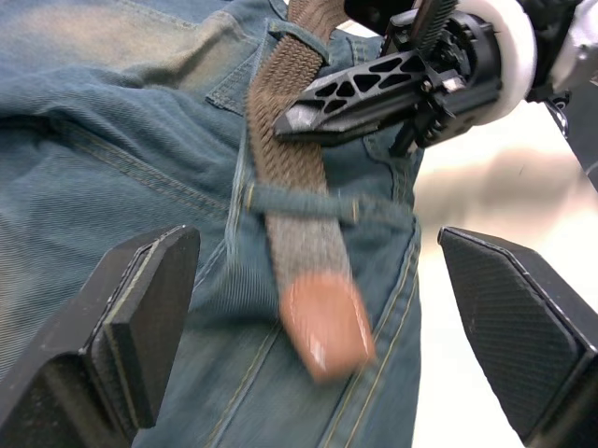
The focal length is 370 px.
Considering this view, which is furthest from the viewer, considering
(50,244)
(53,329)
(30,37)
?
(30,37)

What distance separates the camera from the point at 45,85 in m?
0.17

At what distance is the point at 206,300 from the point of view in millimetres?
154

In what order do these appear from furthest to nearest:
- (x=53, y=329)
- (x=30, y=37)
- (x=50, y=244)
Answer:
(x=30, y=37) → (x=50, y=244) → (x=53, y=329)

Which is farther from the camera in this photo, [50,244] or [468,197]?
[468,197]

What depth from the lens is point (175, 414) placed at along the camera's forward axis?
5.57 inches

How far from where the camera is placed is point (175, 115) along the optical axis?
0.20 meters

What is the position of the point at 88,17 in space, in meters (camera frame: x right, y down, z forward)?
(-0.152, -0.149, 0.266)

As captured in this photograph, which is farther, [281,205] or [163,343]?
[281,205]

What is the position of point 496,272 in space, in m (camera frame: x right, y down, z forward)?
(0.042, 0.010, 0.077)

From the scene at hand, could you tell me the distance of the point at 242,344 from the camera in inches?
6.25

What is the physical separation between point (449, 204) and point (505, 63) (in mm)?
124

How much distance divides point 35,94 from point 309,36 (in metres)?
0.14

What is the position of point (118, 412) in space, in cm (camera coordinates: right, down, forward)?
(-3.0, 3.2, 6.2)

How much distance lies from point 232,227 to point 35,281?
0.08 m

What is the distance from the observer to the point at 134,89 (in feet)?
0.65

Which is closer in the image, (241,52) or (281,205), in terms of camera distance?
(281,205)

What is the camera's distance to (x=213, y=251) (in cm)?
17.3

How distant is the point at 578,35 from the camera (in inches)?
6.37

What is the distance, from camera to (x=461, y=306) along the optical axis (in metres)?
0.09

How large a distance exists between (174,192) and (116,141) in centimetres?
3.8

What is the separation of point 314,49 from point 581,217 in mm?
245

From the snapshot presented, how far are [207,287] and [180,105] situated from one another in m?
0.11
